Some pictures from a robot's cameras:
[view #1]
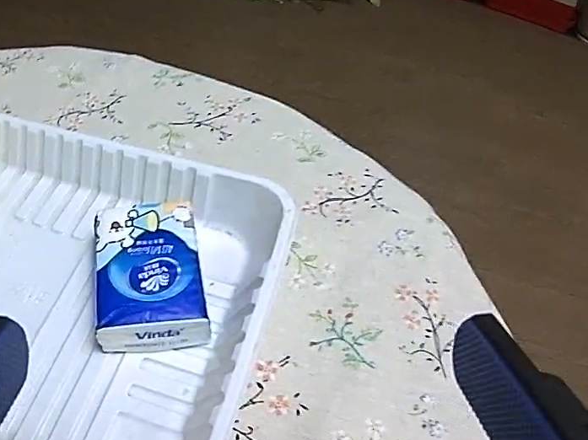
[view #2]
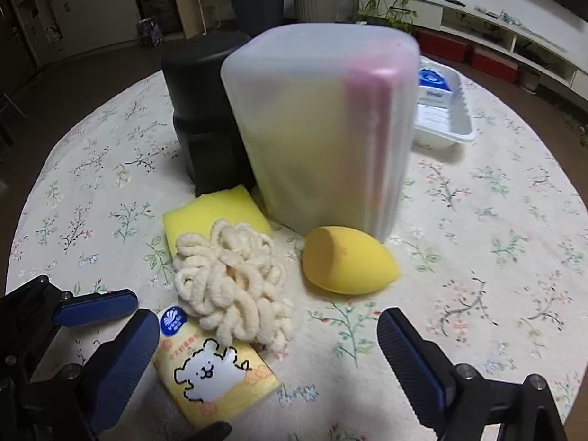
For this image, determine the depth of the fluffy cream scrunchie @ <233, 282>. approx. 12.7 centimetres
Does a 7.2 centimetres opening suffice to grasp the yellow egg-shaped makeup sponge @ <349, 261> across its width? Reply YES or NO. YES
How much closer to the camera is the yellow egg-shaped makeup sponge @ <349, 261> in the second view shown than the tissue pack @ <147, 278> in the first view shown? 8.6 centimetres
